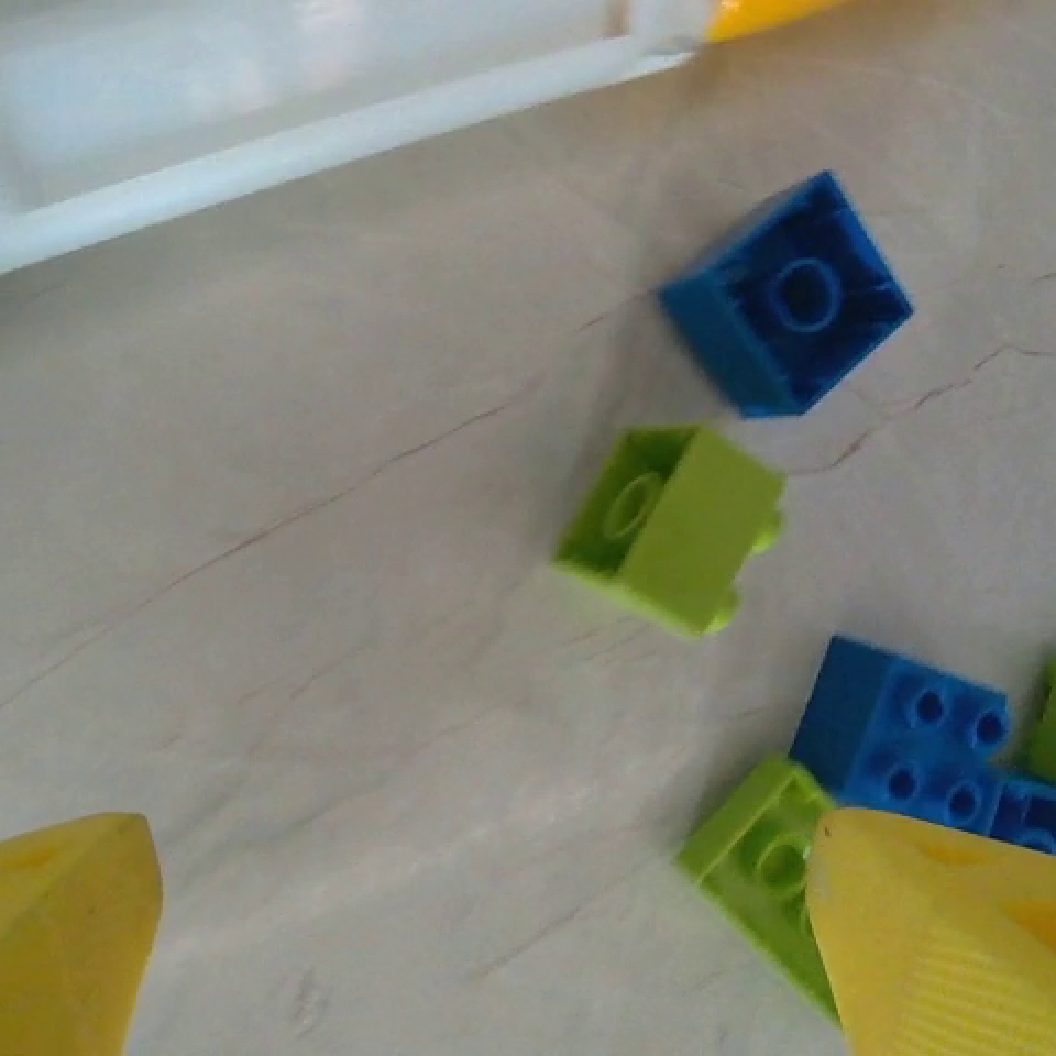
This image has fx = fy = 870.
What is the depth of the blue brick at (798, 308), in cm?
16.1
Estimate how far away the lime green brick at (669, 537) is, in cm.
14.4
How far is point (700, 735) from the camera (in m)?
0.182
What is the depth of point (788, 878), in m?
0.177
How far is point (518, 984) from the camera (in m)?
0.176
